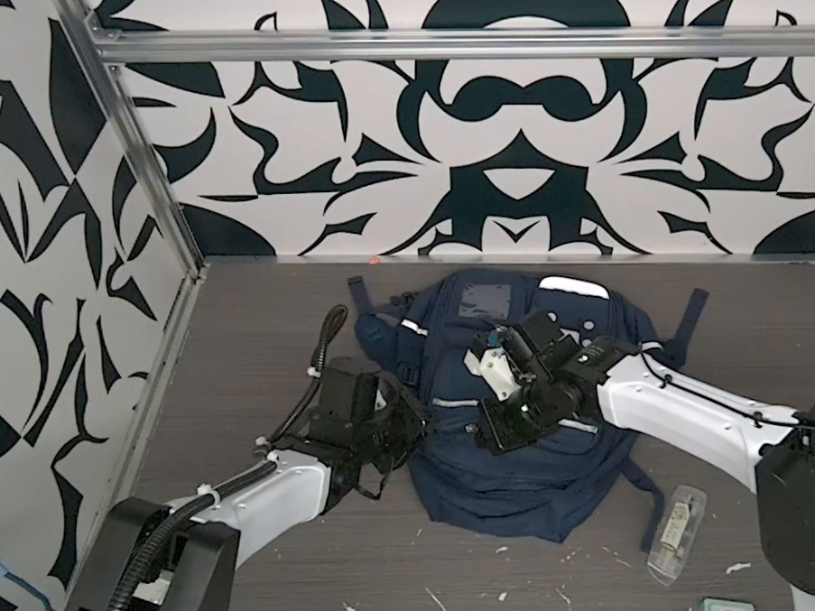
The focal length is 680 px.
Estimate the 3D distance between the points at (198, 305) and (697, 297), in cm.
87.9
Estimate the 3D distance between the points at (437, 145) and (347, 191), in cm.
17.9
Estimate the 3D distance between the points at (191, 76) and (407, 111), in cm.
32.2
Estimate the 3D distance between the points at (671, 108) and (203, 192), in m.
0.787
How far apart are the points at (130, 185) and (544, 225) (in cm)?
69.0
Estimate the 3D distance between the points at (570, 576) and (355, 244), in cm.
69.8
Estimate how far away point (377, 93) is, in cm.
103.5
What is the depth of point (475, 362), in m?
0.865
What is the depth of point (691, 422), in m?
0.590
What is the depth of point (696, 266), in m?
1.260
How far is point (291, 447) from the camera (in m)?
0.675
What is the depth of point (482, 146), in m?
1.110
